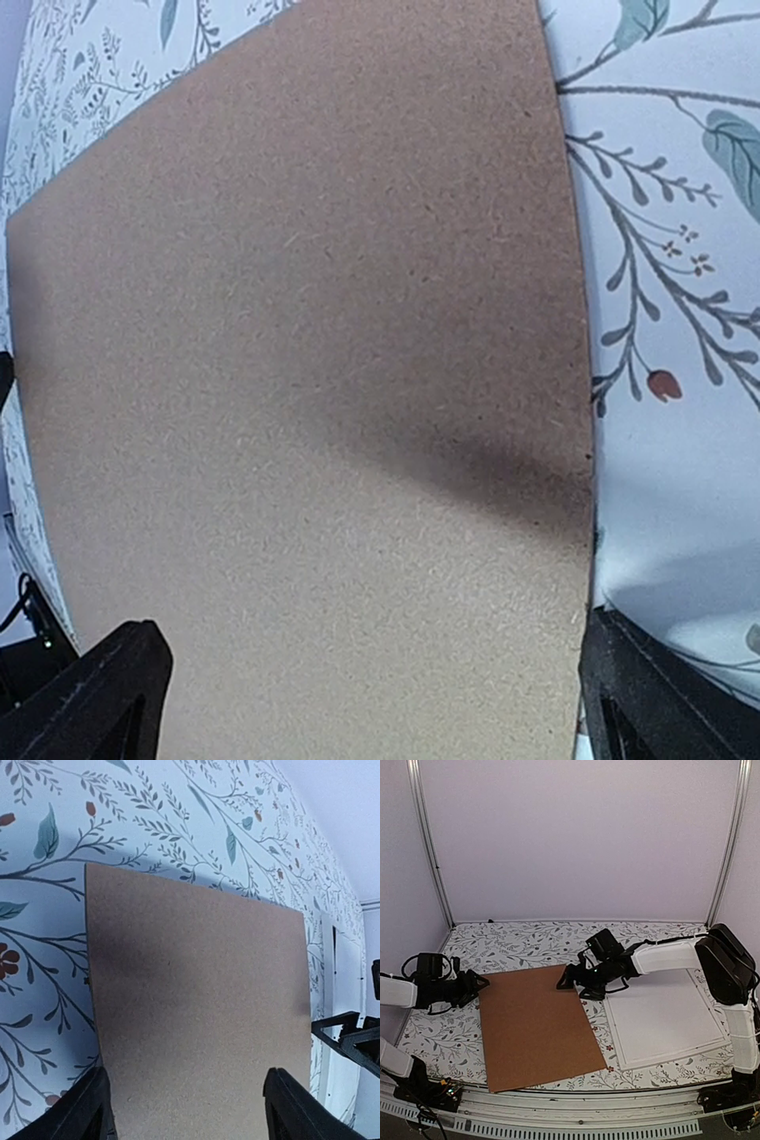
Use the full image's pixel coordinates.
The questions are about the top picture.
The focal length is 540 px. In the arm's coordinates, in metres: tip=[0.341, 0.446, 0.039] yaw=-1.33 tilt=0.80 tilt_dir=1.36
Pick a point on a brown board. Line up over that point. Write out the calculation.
Brown board: at (296, 347)
Going straight down, the gripper lands at: (457, 595)
Gap right in the image ≈ -0.046 m
Gap up in the image ≈ 0.055 m
Image right, in the arm's axes = (cos(yaw), sin(yaw)) = (cos(-1.33), sin(-1.33)) = (0.238, -0.971)
Image up, in the arm's axes = (-sin(yaw), cos(yaw)) = (0.971, 0.238)
Move = gap right * image right + gap up * image up = -0.046 * (0.238, -0.971) + 0.055 * (0.971, 0.238) = (0.042, 0.058) m
New position = tip + move = (0.341, 0.446) + (0.042, 0.058) = (0.383, 0.504) m
Length of the move = sqrt(0.042^2 + 0.058^2) = 0.072 m
Already lined up (within 0.02 m)? 0.072 >= 0.02, so no
